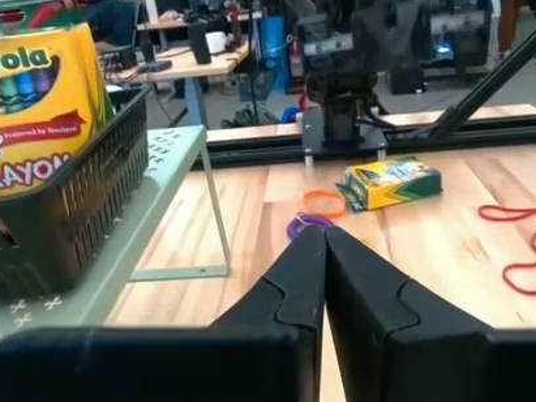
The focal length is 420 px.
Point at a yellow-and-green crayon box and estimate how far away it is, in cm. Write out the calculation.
Location: (394, 182)
Endpoints: (341, 191), (440, 173)
Size in pixels = sqrt((440 - 341)^2 + (191 - 173)^2) = 101 px
Physical size: about 12.1 cm
Distance from the camera = focal length * physical size / size in pixels = 420 * 12.1 / 101 = 50.3 cm
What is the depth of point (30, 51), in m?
0.193
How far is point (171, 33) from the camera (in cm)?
336.8
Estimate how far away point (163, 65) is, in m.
1.820
